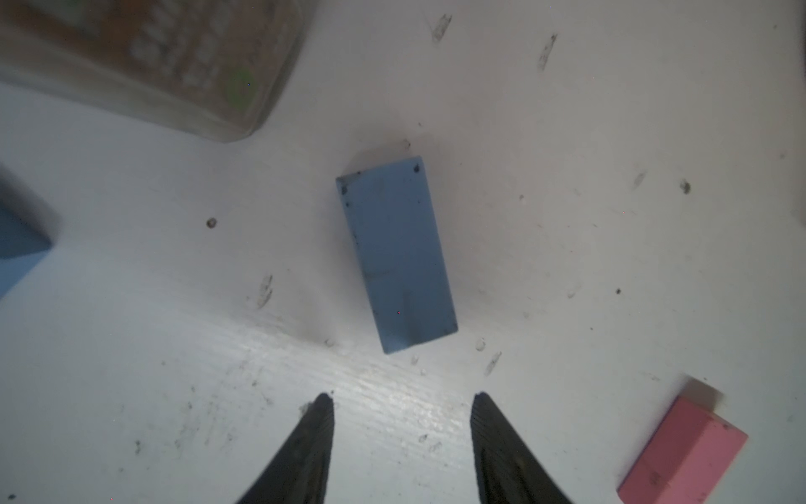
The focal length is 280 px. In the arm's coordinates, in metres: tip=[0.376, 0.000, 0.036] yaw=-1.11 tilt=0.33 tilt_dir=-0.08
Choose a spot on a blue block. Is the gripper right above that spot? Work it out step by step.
Blue block: pixel (384, 195)
Where the gripper would land: (391, 364)
Gap right in the picture ≈ -0.003 m
Gap up in the picture ≈ 0.065 m
Picture right, in the arm's axes = (cos(yaw), sin(yaw)) = (cos(-1.11), sin(-1.11)) = (0.445, -0.896)
Picture up, in the arm's axes = (-sin(yaw), cos(yaw)) = (0.896, 0.445)
Move = gap right * picture right + gap up * picture up = -0.003 * (0.445, -0.896) + 0.065 * (0.896, 0.445) = (0.057, 0.032) m
Target = tip + move = (0.376, 0.000) + (0.057, 0.032) = (0.433, 0.032) m
Distance to move = sqrt(0.057^2 + 0.032^2) = 0.065 m
Lined up (within 0.02 m)? 0.065 >= 0.02, so no
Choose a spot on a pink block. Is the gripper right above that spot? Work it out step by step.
Pink block: pixel (692, 448)
Where the gripper would land: (391, 364)
Gap right in the picture ≈ 0.140 m
Gap up in the picture ≈ -0.045 m
Picture right, in the arm's axes = (cos(yaw), sin(yaw)) = (cos(-1.11), sin(-1.11)) = (0.445, -0.896)
Picture up, in the arm's axes = (-sin(yaw), cos(yaw)) = (0.896, 0.445)
Move = gap right * picture right + gap up * picture up = 0.140 * (0.445, -0.896) + (-0.045) * (0.896, 0.445) = (0.022, -0.145) m
Target = tip + move = (0.376, 0.000) + (0.022, -0.145) = (0.398, -0.145) m
Distance to move = sqrt(0.022^2 + (-0.145)^2) = 0.147 m
Lined up (within 0.02 m)? 0.147 >= 0.02, so no
